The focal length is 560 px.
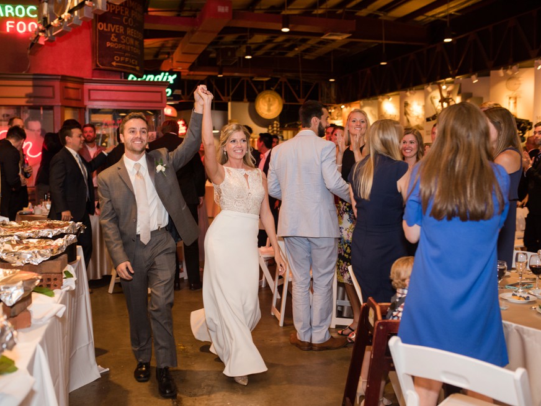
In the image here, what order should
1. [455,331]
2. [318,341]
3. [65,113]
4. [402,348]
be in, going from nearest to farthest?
[402,348]
[455,331]
[318,341]
[65,113]

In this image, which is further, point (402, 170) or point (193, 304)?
point (193, 304)

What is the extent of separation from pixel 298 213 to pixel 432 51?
999 cm

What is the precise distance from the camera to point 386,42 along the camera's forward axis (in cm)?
1275

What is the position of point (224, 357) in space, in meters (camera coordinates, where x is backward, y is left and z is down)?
(-3.70, 0.31, 1.03)

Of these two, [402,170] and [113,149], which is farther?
[113,149]

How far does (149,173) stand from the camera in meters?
3.44

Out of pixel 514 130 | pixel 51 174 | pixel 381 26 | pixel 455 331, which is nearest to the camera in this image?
pixel 455 331

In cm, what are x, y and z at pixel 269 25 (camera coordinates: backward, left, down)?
(-1117, 2, -355)

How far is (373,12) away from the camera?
12.7 meters

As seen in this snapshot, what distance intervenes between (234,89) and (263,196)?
16433 mm

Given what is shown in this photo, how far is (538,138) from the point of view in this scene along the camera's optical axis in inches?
254

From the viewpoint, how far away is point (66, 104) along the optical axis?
7.92 m

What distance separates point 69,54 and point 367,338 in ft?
24.1

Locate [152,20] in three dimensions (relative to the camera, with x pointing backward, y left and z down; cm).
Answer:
(-1106, 236, -363)

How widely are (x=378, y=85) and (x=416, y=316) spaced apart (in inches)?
556

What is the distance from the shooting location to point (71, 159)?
531 centimetres

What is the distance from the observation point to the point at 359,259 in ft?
11.9

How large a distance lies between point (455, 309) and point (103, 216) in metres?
2.15

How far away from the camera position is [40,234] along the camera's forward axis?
2.77 meters

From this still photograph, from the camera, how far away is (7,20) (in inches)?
326

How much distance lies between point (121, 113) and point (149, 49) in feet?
30.9

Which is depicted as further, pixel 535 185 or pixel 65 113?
pixel 65 113
